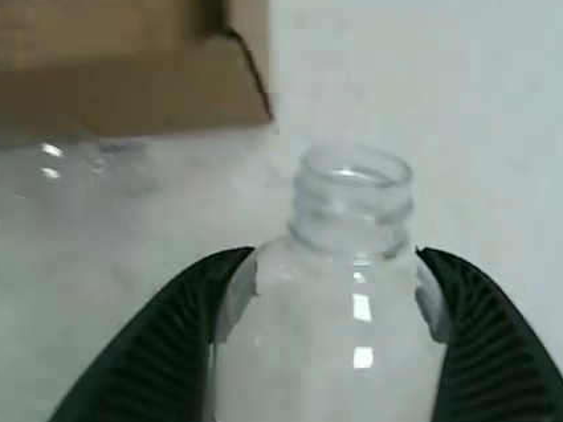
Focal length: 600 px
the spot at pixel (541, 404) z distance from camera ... 85 millimeters
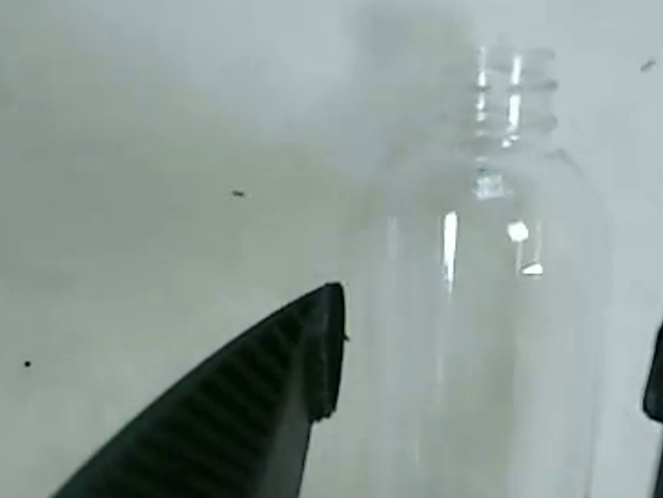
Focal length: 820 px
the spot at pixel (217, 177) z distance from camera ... 152 millimeters
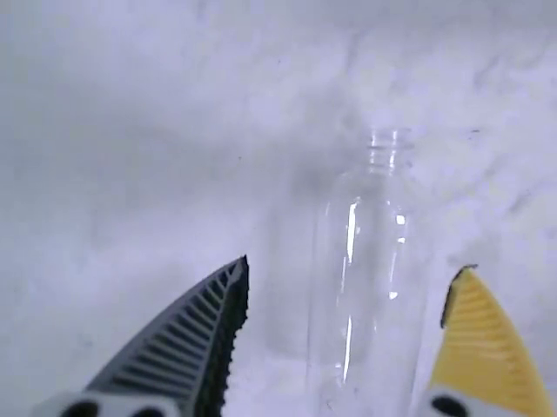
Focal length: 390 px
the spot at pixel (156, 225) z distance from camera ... 162 millimeters
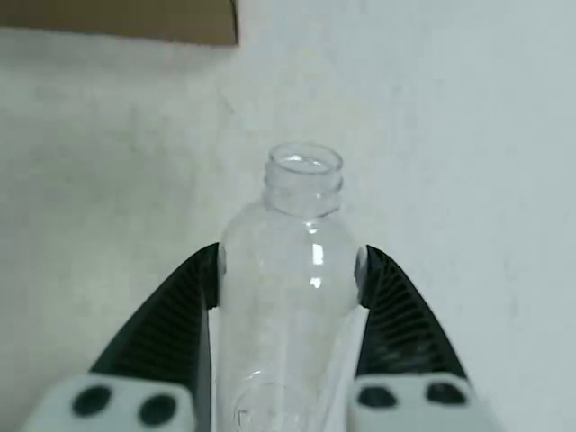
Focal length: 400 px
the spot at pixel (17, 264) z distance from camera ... 242 millimeters
